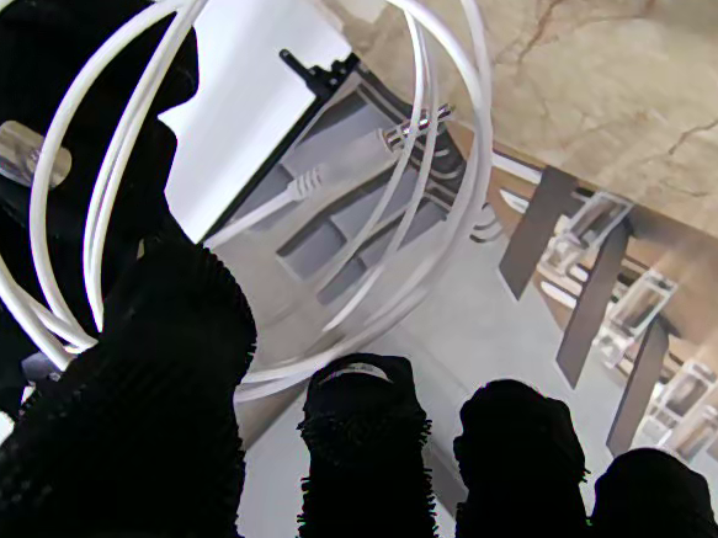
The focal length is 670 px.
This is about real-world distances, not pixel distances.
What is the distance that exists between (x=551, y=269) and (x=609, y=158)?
0.15 m

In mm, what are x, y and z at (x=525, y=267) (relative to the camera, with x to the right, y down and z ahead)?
(164, 0, 660)

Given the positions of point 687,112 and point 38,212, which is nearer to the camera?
point 38,212

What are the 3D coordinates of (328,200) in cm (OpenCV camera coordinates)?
(-4.1, -9.3, 93.8)

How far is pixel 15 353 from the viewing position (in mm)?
129

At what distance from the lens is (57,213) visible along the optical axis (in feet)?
0.43

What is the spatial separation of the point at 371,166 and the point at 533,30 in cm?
51.4

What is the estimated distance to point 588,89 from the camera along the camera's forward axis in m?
0.44

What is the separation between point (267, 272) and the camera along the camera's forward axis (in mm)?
939

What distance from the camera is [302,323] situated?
34.49 inches

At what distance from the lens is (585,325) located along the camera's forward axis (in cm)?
58.0

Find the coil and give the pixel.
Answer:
(393, 97)

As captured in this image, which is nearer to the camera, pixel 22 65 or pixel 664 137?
pixel 22 65

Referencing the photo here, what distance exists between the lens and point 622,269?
58.5cm

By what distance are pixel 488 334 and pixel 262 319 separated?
1.216 ft

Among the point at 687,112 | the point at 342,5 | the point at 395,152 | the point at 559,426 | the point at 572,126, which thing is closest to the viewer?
the point at 559,426

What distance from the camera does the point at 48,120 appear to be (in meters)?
0.13

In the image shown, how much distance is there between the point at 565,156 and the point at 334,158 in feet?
1.36
